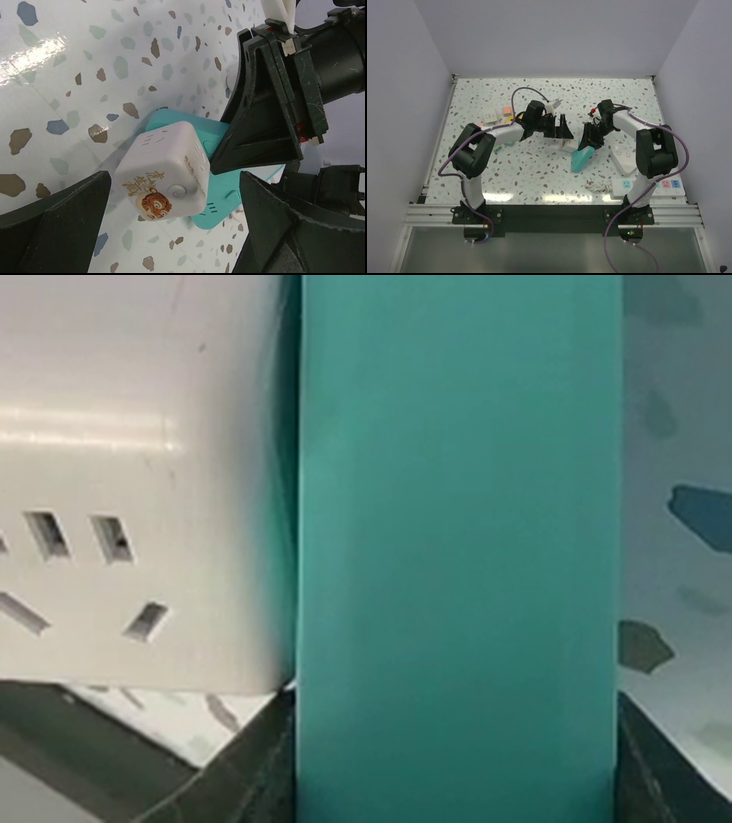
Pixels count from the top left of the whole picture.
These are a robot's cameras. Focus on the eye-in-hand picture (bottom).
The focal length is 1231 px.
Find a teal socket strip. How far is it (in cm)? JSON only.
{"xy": [459, 575], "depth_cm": 11.2}
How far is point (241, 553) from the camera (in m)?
0.117
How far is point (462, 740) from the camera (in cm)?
11.2
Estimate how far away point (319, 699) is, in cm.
11.3
